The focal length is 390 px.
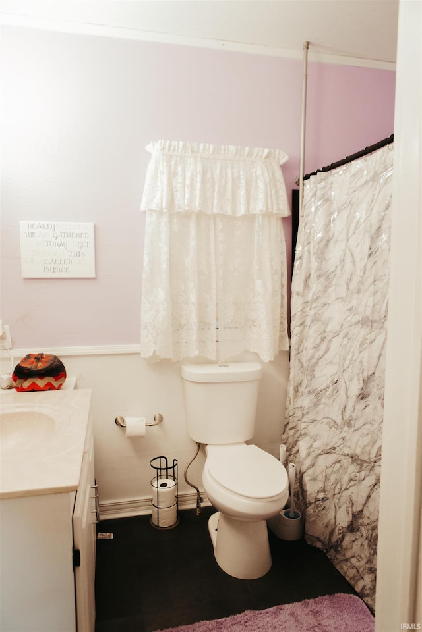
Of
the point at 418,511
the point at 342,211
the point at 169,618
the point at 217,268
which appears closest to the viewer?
the point at 418,511

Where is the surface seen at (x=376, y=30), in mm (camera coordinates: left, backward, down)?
(-847, -1996, -1460)

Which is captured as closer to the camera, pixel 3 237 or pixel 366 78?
pixel 3 237

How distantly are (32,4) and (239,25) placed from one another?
38.0 inches

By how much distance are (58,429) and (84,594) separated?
1.52ft

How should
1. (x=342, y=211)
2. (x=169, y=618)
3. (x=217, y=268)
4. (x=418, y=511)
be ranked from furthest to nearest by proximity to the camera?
(x=217, y=268)
(x=342, y=211)
(x=169, y=618)
(x=418, y=511)

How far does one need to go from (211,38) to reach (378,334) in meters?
1.73

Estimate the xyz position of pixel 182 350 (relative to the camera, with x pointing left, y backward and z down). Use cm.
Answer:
(15, -208, 18)

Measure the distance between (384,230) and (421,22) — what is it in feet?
3.44

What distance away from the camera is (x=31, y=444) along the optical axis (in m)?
1.33

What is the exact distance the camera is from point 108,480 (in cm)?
211

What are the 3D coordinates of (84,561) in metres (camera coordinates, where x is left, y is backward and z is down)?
(0.33, -1.03, 0.64)

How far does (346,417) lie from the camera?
5.65ft

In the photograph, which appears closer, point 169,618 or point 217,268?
point 169,618

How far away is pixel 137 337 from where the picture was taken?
2.09 meters

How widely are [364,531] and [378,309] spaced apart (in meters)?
0.92

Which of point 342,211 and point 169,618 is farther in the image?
point 342,211

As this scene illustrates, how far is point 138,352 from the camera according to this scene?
2088mm

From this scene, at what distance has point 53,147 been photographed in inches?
74.9

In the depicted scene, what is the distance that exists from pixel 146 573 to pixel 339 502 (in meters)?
0.92

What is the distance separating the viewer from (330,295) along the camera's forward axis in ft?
6.05

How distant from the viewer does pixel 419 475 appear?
0.54m

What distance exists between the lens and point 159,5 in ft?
5.91
